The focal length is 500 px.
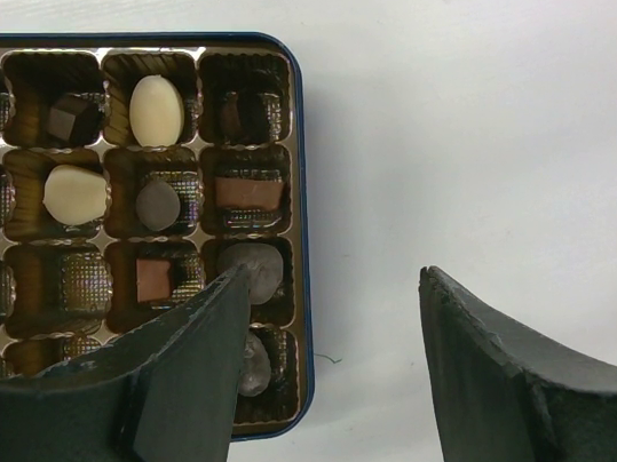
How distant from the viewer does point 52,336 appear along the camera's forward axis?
23.5cm

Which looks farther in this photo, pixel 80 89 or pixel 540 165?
pixel 540 165

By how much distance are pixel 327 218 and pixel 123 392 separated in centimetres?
22.1

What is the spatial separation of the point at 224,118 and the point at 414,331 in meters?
0.16

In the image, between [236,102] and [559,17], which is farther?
[559,17]

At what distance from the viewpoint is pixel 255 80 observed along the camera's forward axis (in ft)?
0.84

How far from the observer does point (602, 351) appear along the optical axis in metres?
0.29

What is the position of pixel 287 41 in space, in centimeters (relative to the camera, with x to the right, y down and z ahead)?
(-1.1, -10.9, 28.3)

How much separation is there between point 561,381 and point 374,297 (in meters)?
0.22

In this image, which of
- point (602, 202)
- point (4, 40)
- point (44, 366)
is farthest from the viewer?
point (602, 202)

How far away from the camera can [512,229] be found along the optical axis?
0.29m

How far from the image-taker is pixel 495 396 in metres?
0.08

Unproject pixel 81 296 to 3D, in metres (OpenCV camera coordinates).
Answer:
(-0.119, 0.035, 0.270)

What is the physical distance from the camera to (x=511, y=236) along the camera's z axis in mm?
286

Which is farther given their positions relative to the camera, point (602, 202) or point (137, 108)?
point (602, 202)

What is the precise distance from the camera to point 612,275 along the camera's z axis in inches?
11.35

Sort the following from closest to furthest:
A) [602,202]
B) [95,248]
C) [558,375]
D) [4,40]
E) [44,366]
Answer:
[558,375], [4,40], [44,366], [95,248], [602,202]

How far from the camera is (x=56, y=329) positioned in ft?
0.79

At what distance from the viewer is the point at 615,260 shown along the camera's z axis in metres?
0.29

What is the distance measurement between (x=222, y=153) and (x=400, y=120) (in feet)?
0.35

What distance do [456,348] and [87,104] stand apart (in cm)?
22.8

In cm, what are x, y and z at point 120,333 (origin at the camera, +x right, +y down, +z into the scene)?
(-8.4, 4.6, 22.8)

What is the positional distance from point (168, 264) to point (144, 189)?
0.04 metres
